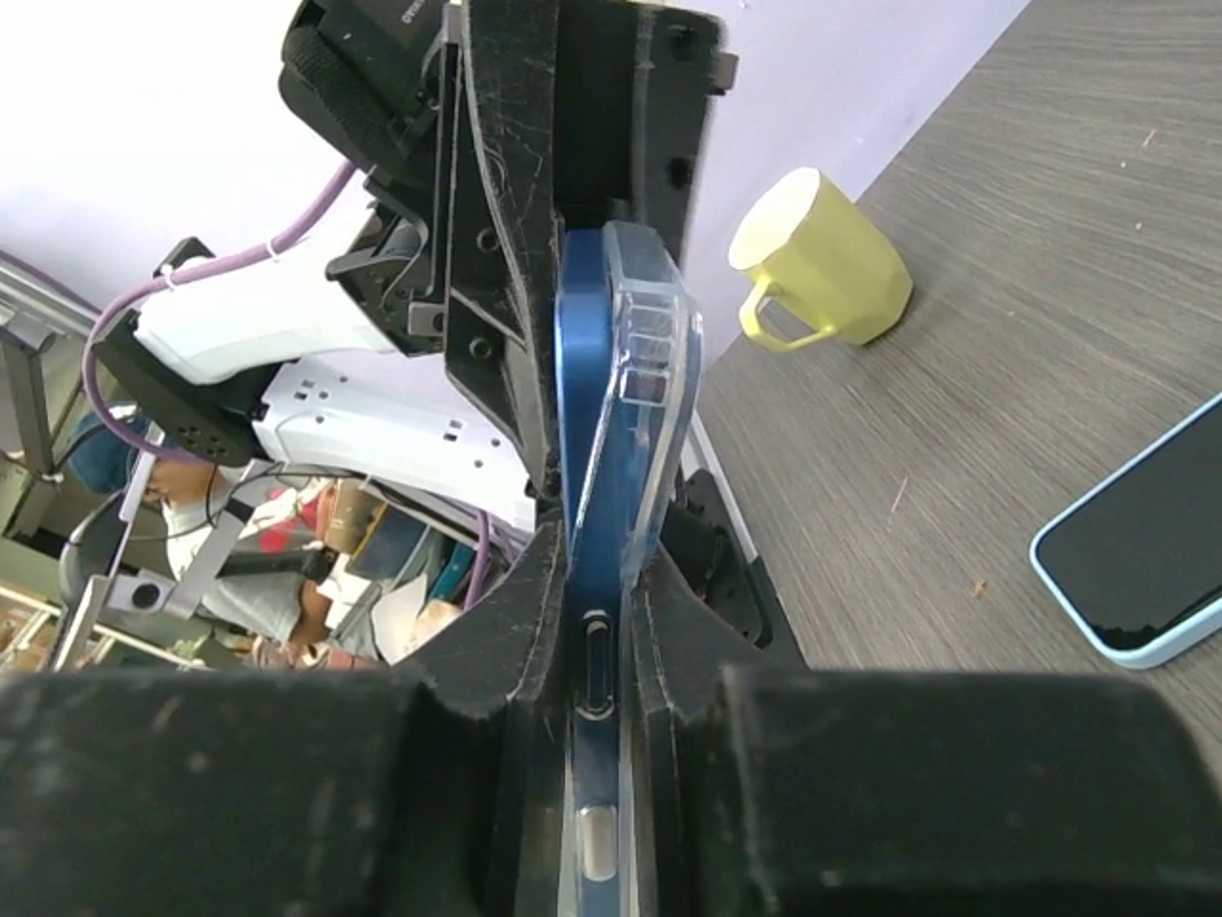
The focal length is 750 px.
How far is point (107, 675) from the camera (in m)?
0.034
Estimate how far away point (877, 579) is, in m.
0.415
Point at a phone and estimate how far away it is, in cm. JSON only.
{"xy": [1131, 558], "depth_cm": 29.4}
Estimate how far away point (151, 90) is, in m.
0.636
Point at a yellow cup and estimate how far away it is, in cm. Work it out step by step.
Position in the image: (812, 253)
Edges: (746, 216), (869, 339)
Size in pixels = √((869 − 746)² + (339 − 216)²) = 174 px
Physical size ≈ 12.1 cm
Depth = focal length × physical size ÷ size in pixels = 750 × 12.1 ÷ 174 = 52.2 cm
